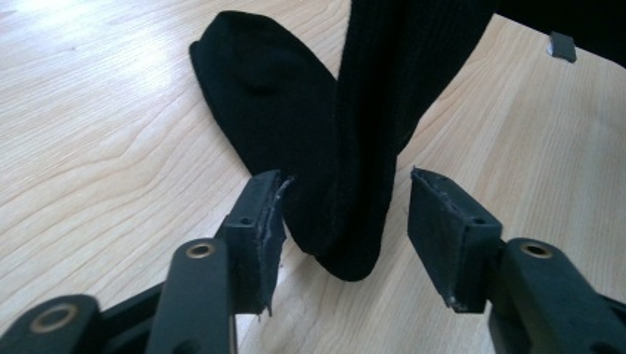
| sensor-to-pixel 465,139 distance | 21.0 centimeters |
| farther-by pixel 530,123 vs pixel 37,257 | 9.8 centimeters |
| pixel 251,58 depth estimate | 20.2 centimeters |
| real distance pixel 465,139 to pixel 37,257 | 23.6 centimeters |
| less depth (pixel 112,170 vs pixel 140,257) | pixel 140,257 |
